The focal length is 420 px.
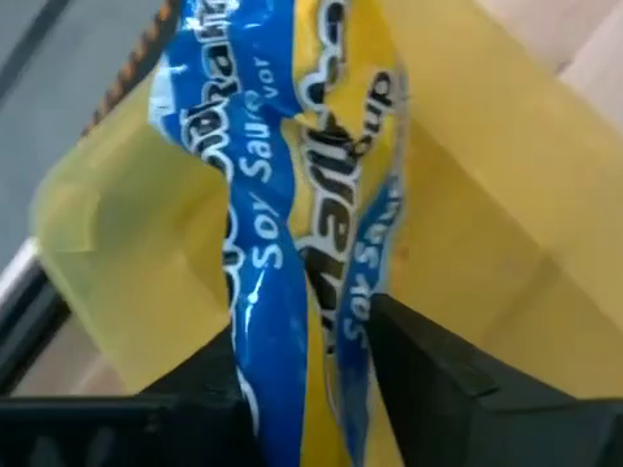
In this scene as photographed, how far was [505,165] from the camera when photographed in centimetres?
15.6

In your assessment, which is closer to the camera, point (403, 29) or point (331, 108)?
point (331, 108)

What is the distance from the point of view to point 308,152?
0.248 feet

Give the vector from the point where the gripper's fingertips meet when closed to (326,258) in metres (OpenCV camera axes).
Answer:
(-0.001, -0.016, -0.036)

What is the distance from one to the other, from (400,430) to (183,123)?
74 mm

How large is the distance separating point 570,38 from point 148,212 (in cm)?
17.3

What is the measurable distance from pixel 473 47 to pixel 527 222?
0.068 metres

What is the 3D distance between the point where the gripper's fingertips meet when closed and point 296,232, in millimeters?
45

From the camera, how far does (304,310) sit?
6.6 centimetres

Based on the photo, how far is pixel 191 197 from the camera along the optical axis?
0.174m

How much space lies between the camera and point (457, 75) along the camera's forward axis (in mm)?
161

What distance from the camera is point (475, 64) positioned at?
0.527 feet

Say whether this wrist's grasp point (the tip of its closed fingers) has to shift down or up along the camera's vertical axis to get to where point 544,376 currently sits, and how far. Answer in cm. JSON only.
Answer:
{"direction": "down", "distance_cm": 3.0}

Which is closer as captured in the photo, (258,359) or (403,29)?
(258,359)

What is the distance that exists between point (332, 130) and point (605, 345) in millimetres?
131

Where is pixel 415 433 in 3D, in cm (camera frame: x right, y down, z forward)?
(1.9, 3.7, 7.7)

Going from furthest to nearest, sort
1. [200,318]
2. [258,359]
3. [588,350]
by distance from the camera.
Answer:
[200,318]
[588,350]
[258,359]

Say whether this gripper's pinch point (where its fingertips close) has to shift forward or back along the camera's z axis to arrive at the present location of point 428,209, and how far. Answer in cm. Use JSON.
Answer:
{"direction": "forward", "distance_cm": 5.0}

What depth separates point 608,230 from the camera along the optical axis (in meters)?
0.149

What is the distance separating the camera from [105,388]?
0.593 ft

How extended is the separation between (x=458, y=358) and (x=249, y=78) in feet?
0.202

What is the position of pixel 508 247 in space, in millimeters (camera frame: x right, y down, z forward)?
(70, 5, 154)

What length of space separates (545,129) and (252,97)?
0.123 m

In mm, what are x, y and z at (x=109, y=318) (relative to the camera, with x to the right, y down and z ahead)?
(-83, 35, 168)

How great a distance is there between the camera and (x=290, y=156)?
7.4 cm

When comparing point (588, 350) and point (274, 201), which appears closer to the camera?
point (274, 201)

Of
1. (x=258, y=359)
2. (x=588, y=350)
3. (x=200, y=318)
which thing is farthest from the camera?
(x=200, y=318)
